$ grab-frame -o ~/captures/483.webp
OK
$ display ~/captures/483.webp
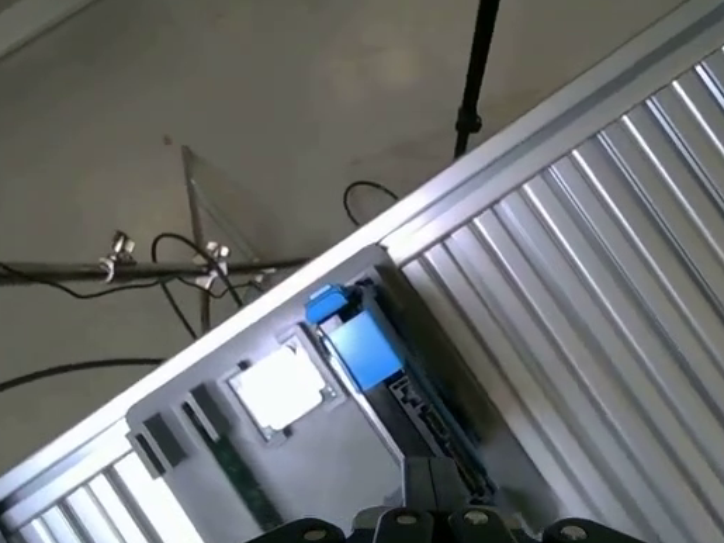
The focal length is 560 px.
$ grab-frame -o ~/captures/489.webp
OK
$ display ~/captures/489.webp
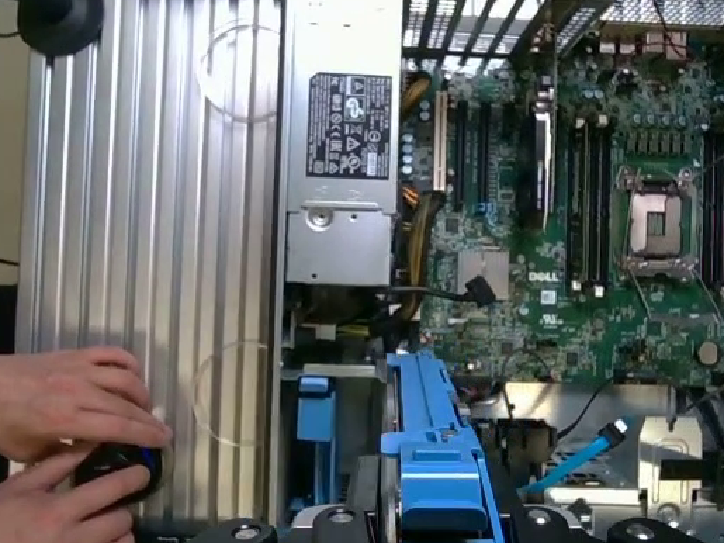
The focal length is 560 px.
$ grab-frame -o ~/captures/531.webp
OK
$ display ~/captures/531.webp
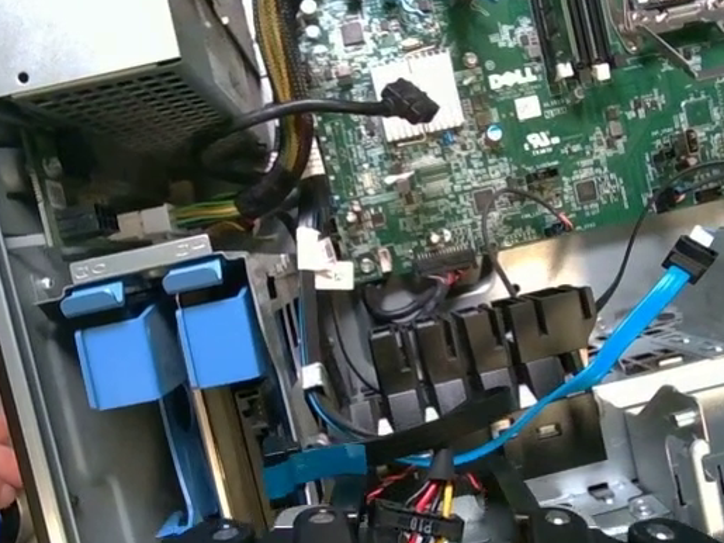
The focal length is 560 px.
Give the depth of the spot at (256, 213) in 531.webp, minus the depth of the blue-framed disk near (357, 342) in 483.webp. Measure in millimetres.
40 mm.
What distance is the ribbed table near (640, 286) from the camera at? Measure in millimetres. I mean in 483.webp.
352 mm.
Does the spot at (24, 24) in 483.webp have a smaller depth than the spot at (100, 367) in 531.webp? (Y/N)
N.
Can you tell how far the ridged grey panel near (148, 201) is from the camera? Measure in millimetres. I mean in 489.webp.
511 mm.
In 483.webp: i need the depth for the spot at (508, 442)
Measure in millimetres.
352 mm.
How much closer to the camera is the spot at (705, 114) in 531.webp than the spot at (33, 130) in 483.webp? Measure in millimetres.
967 mm.
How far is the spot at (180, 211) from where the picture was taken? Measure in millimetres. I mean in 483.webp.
1234 mm.
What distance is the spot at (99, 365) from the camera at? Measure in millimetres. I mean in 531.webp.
177 mm.
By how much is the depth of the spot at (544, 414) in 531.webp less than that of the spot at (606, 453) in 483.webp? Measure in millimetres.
122 mm.
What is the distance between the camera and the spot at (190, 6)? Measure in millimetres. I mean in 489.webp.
511 mm.
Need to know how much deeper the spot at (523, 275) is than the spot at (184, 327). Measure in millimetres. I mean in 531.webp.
150 mm.
